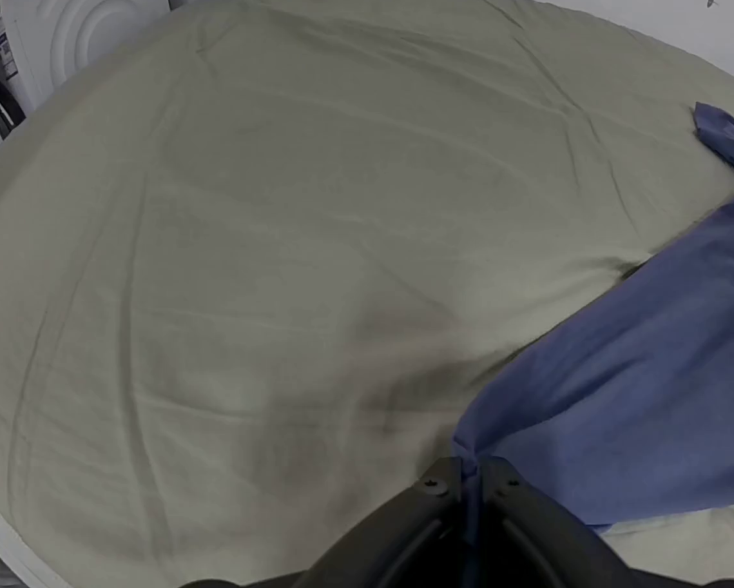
depth from camera for point (601, 8)

About 65.1 centimetres

distance camera point (592, 32)

About 48.6 centimetres

how far is it point (303, 61) to point (528, 546)

About 43.1 centimetres

Is point (303, 61) located more distant from the camera compared to point (592, 418)? Write 1 for yes and 0 for no.

1

At what distance from the camera does point (528, 546) appear?

About 5.8 centimetres

Depth estimate for point (729, 538), please.

About 9.1 centimetres

